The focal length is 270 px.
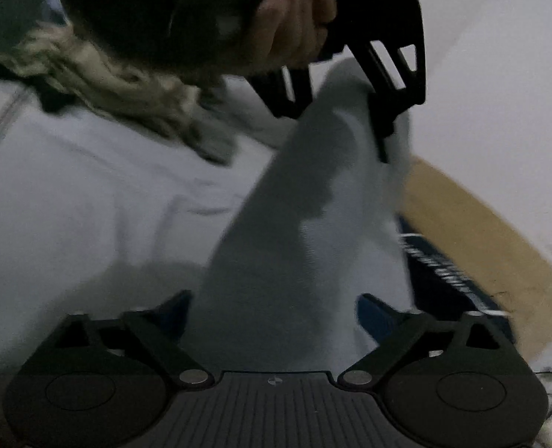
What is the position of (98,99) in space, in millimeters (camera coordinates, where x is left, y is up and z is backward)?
(234, 165, -286)

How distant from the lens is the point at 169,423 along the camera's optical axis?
1.55 inches

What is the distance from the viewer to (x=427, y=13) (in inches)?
44.69

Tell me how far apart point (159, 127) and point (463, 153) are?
1.301 meters

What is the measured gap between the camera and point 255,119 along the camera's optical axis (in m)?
0.834

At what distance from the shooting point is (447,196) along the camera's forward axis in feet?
3.392

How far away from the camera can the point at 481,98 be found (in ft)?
3.461

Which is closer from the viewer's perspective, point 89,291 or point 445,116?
point 89,291

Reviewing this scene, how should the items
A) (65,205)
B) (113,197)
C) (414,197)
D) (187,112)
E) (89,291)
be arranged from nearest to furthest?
(89,291) → (65,205) → (113,197) → (187,112) → (414,197)

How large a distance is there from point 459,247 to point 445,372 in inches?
42.64

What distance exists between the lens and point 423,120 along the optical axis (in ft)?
4.524

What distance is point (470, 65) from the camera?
3.789ft

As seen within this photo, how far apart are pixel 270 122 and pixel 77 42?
676 millimetres

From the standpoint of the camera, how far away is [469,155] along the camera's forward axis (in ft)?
3.426

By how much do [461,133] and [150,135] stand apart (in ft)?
4.583

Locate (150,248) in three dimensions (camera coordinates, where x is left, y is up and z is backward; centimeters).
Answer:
(9.2, -1.8, -19.0)

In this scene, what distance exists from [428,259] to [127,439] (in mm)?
791

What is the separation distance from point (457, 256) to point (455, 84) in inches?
42.07

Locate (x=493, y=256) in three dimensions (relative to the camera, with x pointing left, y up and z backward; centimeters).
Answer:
(-77.8, -11.1, -76.7)

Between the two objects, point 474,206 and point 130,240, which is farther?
point 474,206

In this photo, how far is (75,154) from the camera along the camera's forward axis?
201 mm

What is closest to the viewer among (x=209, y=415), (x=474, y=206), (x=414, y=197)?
(x=209, y=415)

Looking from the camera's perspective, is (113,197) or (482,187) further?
(482,187)
